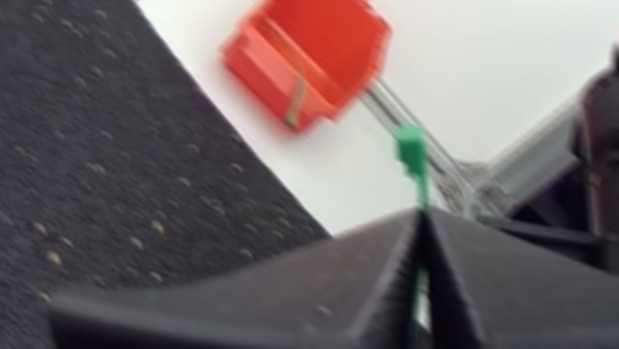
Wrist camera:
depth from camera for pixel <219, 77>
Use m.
0.570 m.
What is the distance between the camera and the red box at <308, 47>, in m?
0.734 m.
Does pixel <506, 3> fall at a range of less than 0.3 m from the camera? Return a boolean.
False
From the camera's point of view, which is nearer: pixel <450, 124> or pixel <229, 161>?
Pixel <229, 161>.
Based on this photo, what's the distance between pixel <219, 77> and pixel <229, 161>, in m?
0.135 m.
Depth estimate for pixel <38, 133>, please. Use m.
0.330 m.
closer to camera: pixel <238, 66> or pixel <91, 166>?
Pixel <91, 166>.
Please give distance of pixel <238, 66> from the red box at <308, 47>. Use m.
0.183 m.
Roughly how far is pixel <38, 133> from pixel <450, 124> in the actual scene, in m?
0.657 m.
